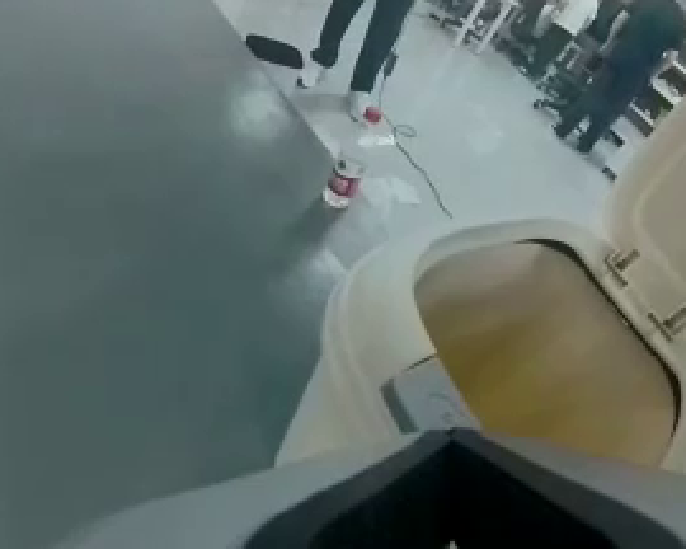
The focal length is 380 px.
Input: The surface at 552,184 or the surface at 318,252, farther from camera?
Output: The surface at 552,184.
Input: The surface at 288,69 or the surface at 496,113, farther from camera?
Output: The surface at 496,113.
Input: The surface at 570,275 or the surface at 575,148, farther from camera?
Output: The surface at 575,148.
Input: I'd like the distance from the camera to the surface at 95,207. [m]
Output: 0.63 metres.
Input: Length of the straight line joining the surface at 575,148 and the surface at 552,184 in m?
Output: 1.24 metres.
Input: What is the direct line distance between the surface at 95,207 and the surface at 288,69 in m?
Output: 0.88 metres.
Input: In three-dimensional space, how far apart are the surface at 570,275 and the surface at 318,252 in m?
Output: 0.51 metres.
